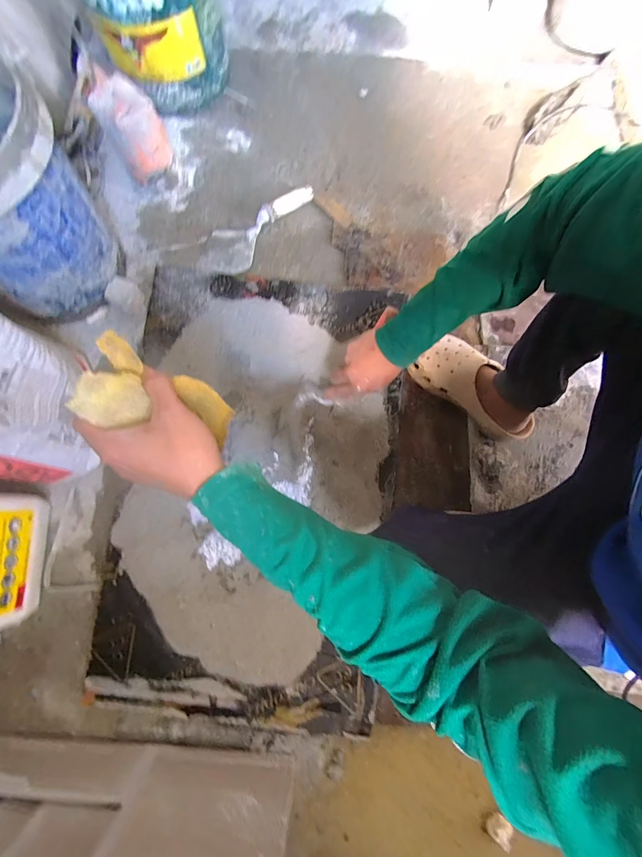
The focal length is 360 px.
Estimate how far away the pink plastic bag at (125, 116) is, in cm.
70.5
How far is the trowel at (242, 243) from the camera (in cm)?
78.2
